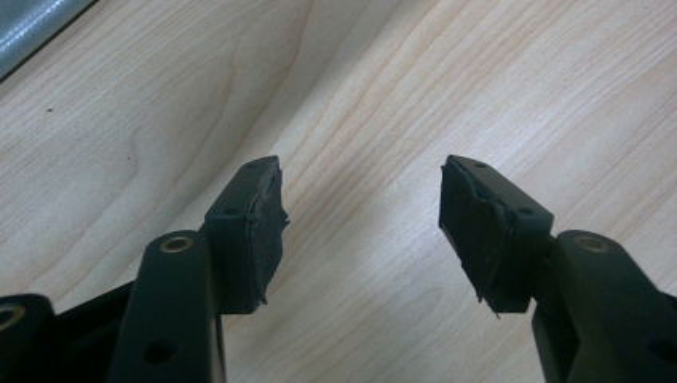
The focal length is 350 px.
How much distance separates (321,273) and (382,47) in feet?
0.323

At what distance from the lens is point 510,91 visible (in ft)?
0.493

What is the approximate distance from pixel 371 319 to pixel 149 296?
10.4cm

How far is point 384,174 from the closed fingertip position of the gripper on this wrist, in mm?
37

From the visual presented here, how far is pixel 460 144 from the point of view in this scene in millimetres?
149

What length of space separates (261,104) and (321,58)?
0.104 feet

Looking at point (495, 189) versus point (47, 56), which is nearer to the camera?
point (495, 189)

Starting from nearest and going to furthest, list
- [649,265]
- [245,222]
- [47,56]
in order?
[245,222], [47,56], [649,265]

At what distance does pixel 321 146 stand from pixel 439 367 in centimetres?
10.8

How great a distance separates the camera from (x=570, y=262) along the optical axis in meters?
0.067

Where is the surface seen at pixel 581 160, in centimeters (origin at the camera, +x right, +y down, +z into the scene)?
(10.8, -1.4, 15.3)

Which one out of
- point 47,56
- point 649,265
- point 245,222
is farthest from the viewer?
point 649,265

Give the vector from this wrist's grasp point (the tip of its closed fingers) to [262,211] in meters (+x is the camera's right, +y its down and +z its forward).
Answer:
(-0.029, 0.003, -0.025)

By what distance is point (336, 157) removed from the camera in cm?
14.5

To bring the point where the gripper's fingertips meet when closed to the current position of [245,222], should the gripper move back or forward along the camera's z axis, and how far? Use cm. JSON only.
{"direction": "back", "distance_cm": 3.5}

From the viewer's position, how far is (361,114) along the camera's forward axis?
0.145m

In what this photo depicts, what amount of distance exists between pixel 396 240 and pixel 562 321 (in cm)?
8.1

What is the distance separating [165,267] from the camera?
0.067 m

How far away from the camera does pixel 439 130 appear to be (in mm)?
148

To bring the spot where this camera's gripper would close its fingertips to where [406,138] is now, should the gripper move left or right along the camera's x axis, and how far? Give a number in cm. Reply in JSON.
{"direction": "right", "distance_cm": 1.9}

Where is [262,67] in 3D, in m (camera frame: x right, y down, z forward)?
(-0.031, -0.051, 0.142)

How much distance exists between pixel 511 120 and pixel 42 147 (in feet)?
0.634

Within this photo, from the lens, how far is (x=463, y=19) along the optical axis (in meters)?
0.149

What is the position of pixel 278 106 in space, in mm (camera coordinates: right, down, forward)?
(-25, -35, 143)

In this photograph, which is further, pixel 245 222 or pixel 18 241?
pixel 18 241

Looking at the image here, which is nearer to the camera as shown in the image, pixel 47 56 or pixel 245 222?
pixel 245 222

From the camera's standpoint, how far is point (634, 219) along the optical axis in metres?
0.155
